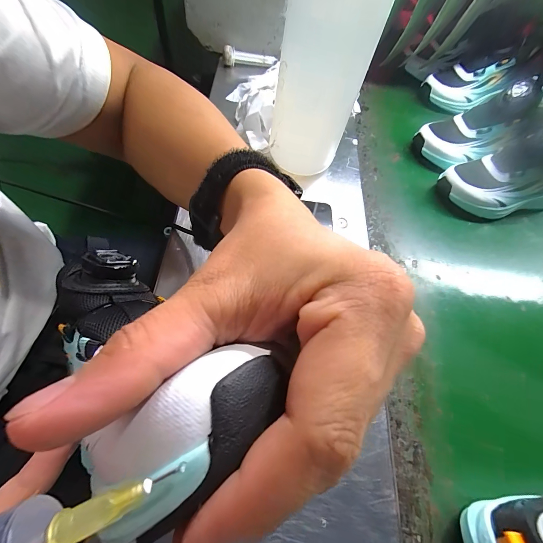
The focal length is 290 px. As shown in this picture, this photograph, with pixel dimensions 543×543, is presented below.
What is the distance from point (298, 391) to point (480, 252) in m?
0.89

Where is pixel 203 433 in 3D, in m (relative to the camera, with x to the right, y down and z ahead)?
(-0.016, 0.038, 0.069)

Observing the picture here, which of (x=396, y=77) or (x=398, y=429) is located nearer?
(x=398, y=429)

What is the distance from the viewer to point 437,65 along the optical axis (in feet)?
1.90

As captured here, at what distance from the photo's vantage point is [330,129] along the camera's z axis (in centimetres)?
42.7

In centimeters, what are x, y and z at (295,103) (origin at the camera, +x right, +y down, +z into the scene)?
(3.4, -23.3, 40.5)

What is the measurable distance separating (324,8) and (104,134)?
0.21 meters

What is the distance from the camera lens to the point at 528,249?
688 millimetres

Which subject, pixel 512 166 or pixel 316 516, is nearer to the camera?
pixel 316 516

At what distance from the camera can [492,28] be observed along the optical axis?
1.748ft

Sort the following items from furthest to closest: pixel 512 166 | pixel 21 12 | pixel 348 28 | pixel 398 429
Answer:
pixel 512 166
pixel 398 429
pixel 348 28
pixel 21 12

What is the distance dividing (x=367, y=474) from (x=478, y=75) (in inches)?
26.88

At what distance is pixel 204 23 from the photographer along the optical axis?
48.4 centimetres

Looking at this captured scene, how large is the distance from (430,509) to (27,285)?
444 millimetres

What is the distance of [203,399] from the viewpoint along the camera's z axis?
7.0cm

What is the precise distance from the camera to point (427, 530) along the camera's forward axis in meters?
0.25

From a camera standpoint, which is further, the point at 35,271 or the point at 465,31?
the point at 465,31

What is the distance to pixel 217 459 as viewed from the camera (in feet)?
0.22

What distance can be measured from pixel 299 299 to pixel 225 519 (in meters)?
0.05

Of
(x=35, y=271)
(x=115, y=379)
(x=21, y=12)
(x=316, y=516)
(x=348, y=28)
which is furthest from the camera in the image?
(x=35, y=271)

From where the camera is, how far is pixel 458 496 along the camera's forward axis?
0.27 meters

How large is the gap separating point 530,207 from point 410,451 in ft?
1.37

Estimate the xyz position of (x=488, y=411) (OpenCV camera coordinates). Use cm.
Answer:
(57.5, 37.0, 77.1)
